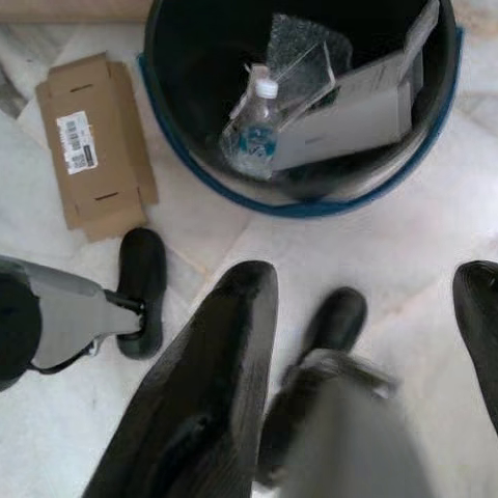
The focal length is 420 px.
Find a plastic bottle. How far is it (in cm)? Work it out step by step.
Position in the image: (257, 121)
Edge pixels: (234, 125), (276, 129)
Apparent size = √((276 - 234)² + (129 - 125)²) = 42 px
Real size ≈ 6.0 cm
Distance from the camera = focal length × real size / apparent size = 420 × 6.0 / 42 = 60.0 cm
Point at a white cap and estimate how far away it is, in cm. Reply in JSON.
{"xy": [267, 87], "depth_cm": 55.5}
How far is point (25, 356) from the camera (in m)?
0.306
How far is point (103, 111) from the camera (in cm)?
66.9
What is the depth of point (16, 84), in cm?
69.7
